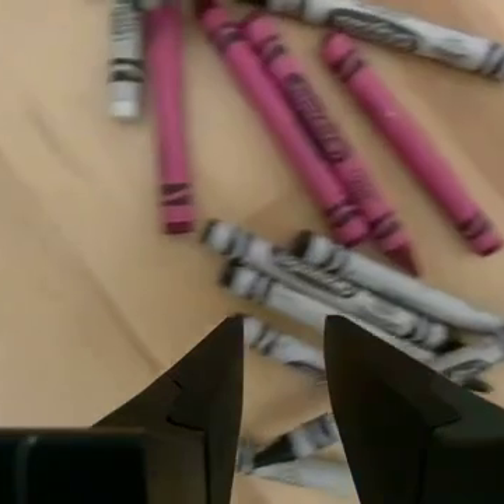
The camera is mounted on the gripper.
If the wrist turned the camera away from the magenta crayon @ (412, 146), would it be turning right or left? Left
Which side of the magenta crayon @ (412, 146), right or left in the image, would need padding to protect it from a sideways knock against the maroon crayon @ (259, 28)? Left
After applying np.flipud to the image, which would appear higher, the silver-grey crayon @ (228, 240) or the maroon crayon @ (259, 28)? The silver-grey crayon
